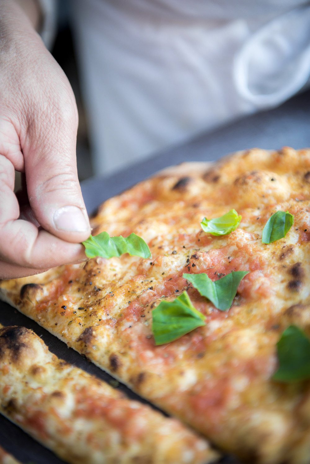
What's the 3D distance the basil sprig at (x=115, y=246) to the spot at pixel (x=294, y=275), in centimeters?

9.8cm

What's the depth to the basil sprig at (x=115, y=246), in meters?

0.361m

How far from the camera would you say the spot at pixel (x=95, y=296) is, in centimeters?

37.8cm

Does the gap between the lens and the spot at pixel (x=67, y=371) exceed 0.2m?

yes

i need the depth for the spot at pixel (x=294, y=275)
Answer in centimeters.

34.5cm

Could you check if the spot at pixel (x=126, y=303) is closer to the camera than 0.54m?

yes

